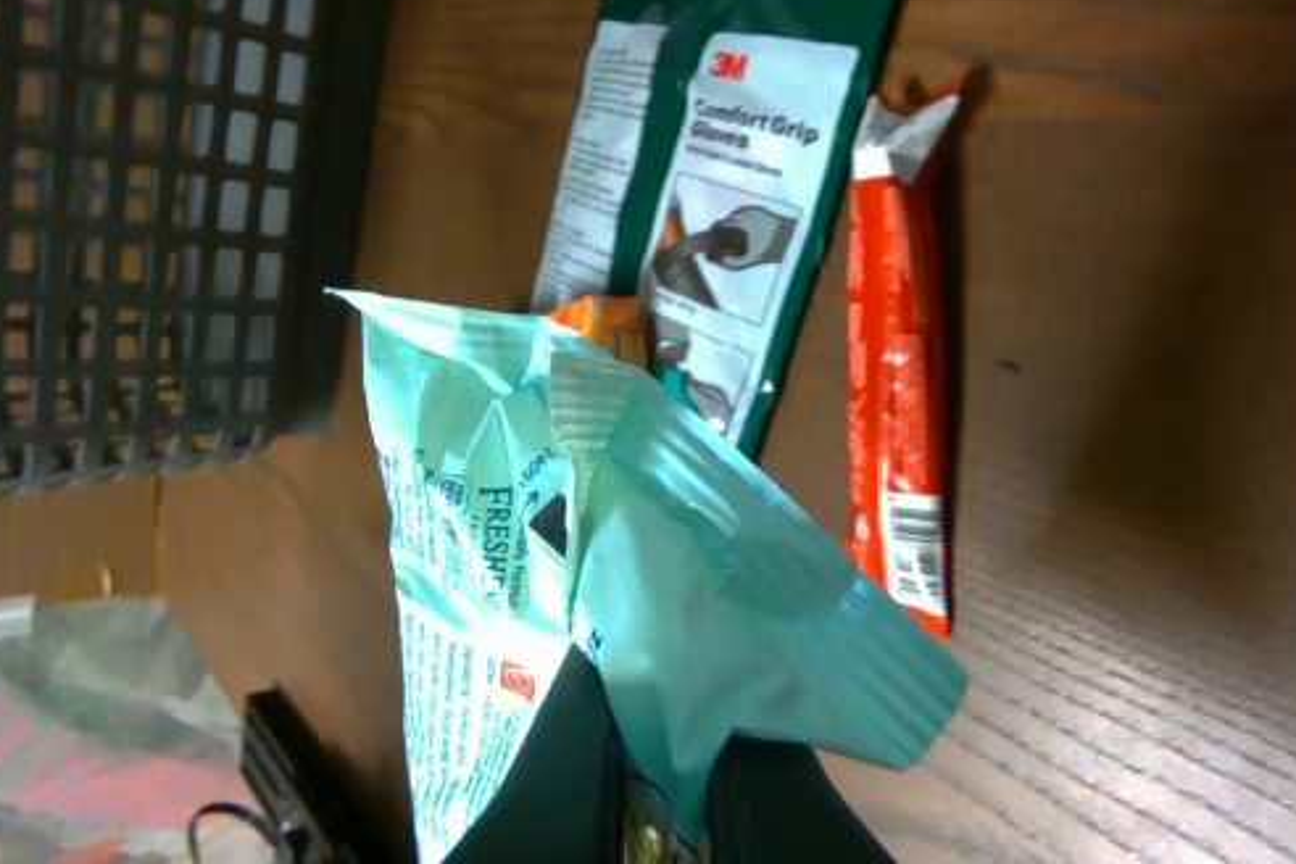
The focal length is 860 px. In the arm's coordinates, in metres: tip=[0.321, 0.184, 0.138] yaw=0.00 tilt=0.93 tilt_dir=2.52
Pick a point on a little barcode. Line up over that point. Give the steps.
Little barcode: pixel (910, 509)
Where the gripper would land: (1134, 566)
Gap right in the picture: about -0.052 m
Gap up in the picture: about 0.011 m
Picture right, in the arm's axes = (cos(yaw), sin(yaw)) = (cos(0.00), sin(0.00)) = (1.000, 0.000)
Picture up, in the arm's axes = (-sin(yaw), cos(yaw)) = (0.000, 1.000)
Move = gap right * picture right + gap up * picture up = -0.052 * (1.000, 0.000) + 0.011 * (0.000, 1.000) = (-0.052, 0.011) m
New position = tip + move = (0.321, 0.184) + (-0.052, 0.011) = (0.269, 0.195) m
Distance to move = sqrt((-0.052)^2 + 0.011^2) = 0.053 m
Already lined up (within 0.02 m)? 0.053 >= 0.02, so no
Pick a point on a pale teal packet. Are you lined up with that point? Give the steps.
Pale teal packet: pixel (736, 625)
Where the gripper would land: (1134, 566)
Gap right in the picture: about 0.017 m (measured parallel to the ground, though from here the point appears left of the landing spot)
Gap up in the picture: about 0.012 m (measured parallel to the ground, though from here the point appears below the landing spot)
Picture right, in the arm's axes = (cos(yaw), sin(yaw)) = (cos(0.00), sin(0.00)) = (1.000, 0.000)
Picture up, in the arm's axes = (-sin(yaw), cos(yaw)) = (0.000, 1.000)
Move = gap right * picture right + gap up * picture up = 0.017 * (1.000, 0.000) + 0.012 * (0.000, 1.000) = (0.017, 0.012) m
New position = tip + move = (0.321, 0.184) + (0.017, 0.012) = (0.338, 0.196) m
Distance to move = sqrt(0.017^2 + 0.012^2) = 0.021 m
Lined up (within 0.02 m)? 0.021 >= 0.02, so no
